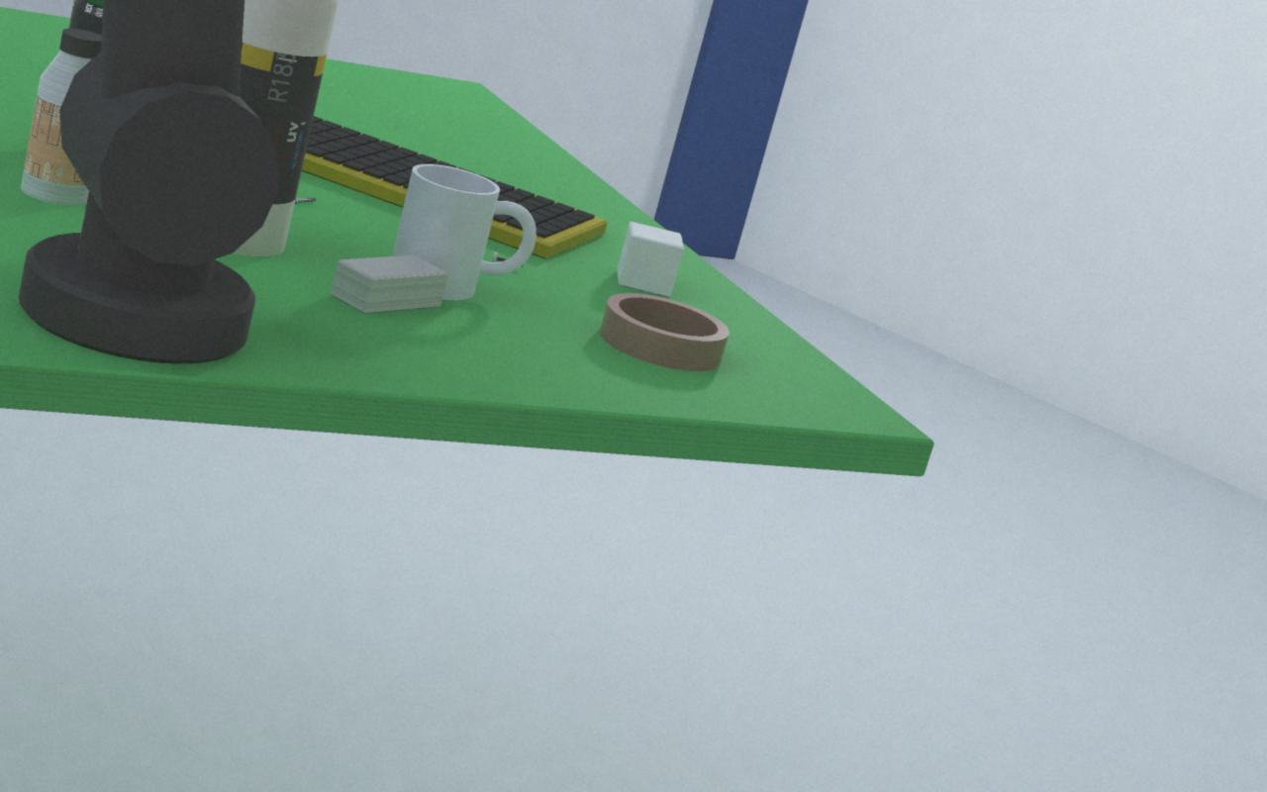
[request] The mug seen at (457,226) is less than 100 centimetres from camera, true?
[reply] No.
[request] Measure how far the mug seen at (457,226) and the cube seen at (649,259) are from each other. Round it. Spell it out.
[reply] Twenty-two centimetres.
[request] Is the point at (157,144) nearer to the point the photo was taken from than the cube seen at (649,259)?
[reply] Yes.
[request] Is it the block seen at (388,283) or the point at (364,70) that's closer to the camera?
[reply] The block seen at (388,283).
